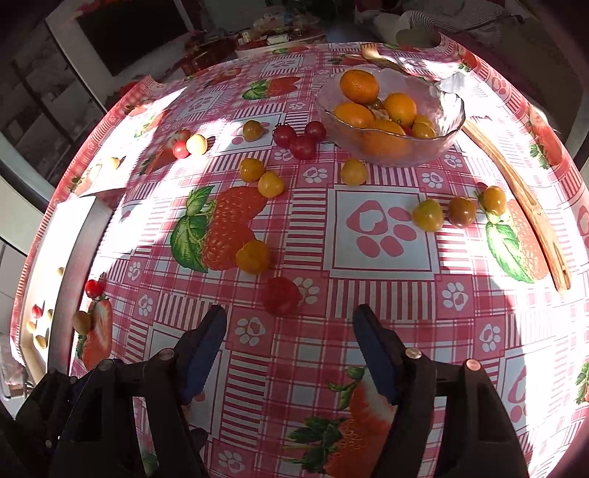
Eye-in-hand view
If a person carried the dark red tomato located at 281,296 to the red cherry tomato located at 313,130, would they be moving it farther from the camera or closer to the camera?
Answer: farther
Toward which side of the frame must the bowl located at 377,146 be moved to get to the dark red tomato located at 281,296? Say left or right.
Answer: left
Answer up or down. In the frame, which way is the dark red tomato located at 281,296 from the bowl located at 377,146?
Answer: down
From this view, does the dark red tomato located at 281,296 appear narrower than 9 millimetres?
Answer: no
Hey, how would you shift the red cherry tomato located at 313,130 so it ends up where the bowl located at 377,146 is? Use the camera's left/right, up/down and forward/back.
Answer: right 37 millimetres, down 35 millimetres, back 45 millimetres
